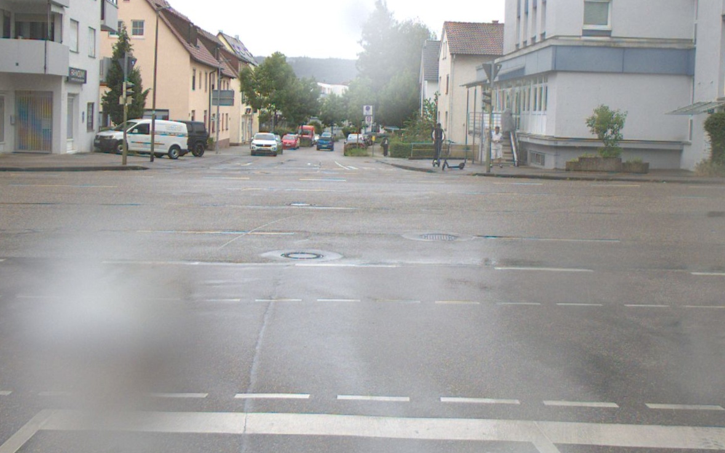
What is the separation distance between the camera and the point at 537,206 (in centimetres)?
2420

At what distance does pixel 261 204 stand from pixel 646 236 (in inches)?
353

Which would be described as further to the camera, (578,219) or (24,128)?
(24,128)

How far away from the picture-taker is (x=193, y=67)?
2713 inches

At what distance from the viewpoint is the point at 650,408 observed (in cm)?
666

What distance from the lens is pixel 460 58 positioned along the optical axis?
76.5 m

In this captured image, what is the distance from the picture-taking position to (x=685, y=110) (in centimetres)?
3678

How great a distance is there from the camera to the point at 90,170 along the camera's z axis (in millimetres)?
35090

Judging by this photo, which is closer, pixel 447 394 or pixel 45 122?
pixel 447 394

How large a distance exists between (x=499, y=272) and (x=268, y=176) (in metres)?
17.9

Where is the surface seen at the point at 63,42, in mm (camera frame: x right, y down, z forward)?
(-12665, -7405, 41386)

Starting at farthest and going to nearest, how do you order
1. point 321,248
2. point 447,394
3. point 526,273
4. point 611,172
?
point 611,172
point 321,248
point 526,273
point 447,394

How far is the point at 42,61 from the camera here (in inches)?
1490

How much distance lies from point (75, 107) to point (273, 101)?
111ft

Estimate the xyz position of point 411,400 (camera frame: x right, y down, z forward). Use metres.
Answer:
(0.33, 1.12, 6.77)

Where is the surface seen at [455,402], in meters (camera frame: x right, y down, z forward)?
(0.61, 1.11, 6.66)

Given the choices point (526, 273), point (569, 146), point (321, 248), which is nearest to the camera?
point (526, 273)

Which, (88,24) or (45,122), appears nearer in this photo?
(45,122)

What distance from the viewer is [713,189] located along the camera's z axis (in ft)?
96.6

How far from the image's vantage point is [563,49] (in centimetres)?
3957

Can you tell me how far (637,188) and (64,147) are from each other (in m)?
24.7

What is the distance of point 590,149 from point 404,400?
34855 mm

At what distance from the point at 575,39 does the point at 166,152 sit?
2132 cm
